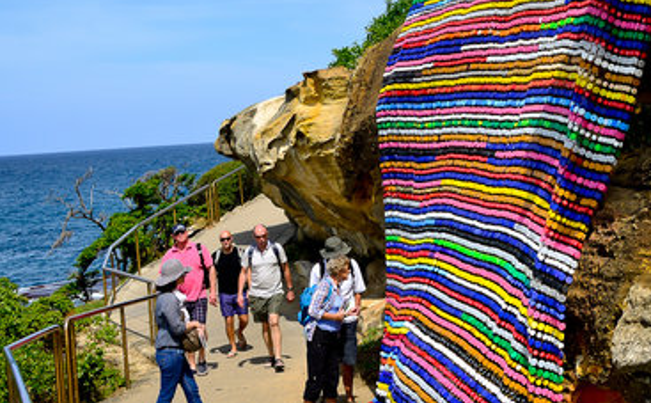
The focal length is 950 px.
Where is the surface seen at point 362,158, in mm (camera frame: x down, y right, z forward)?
(-455, 408, 10105)

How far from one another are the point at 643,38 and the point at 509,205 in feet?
4.70

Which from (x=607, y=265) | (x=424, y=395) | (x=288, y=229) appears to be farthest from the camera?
(x=288, y=229)

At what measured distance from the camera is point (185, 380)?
775cm

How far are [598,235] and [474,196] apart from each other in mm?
1250

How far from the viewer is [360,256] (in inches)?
488

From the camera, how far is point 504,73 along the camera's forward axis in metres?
6.85

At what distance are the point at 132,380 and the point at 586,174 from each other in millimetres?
6440

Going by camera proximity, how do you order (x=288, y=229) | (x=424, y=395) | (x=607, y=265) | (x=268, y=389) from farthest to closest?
(x=288, y=229)
(x=268, y=389)
(x=424, y=395)
(x=607, y=265)

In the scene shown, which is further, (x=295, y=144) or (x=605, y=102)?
(x=295, y=144)

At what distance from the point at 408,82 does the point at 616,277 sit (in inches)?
133

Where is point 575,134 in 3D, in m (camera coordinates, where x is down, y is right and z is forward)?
(-0.44, 1.64, 6.08)

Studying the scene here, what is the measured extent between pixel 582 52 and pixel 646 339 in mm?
2084

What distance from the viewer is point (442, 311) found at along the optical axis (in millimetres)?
6982

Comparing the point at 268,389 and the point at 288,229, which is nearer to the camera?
the point at 268,389

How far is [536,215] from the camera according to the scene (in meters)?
6.13

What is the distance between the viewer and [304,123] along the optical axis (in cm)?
1180

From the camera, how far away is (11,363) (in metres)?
5.54

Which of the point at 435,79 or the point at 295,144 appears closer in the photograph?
the point at 435,79

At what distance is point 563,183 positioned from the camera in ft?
19.9

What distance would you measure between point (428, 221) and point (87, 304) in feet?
29.2

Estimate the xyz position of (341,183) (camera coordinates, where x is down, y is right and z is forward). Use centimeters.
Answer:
(-22, 21, 1138)

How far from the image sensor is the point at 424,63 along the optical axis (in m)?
8.12
